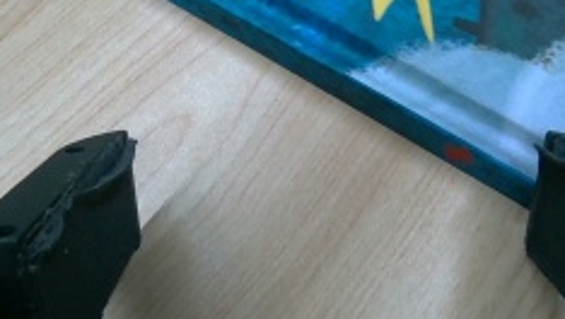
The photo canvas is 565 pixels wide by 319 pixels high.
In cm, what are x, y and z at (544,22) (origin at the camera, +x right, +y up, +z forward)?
(5.2, 2.7, 10.3)

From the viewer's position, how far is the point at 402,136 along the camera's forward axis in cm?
11.3

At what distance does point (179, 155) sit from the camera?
11.1 cm

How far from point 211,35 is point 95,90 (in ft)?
0.10

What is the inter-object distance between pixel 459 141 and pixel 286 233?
0.123ft

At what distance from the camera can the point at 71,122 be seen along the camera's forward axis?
0.12 meters

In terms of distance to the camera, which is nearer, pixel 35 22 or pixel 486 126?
pixel 486 126

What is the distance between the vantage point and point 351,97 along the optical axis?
109 mm

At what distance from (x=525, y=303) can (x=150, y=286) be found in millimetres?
71

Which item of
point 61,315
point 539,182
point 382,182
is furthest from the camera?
point 382,182

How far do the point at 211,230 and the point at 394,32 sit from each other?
0.05m

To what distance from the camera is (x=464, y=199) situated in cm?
10.6

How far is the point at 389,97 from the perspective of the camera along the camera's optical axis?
10.1cm

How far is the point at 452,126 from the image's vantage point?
98 millimetres

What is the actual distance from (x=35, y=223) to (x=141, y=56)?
2.61 inches

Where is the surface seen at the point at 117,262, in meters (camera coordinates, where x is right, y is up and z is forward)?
(-0.027, -0.017, 0.084)

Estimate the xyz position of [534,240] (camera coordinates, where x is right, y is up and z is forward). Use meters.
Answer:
(0.048, -0.015, 0.097)

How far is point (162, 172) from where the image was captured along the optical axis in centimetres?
11.0

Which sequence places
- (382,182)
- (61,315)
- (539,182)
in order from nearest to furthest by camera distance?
1. (61,315)
2. (539,182)
3. (382,182)

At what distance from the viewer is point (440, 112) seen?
99 millimetres

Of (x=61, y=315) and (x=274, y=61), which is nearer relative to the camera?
(x=61, y=315)

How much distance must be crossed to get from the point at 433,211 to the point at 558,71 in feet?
0.12

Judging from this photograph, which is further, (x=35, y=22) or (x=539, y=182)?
(x=35, y=22)
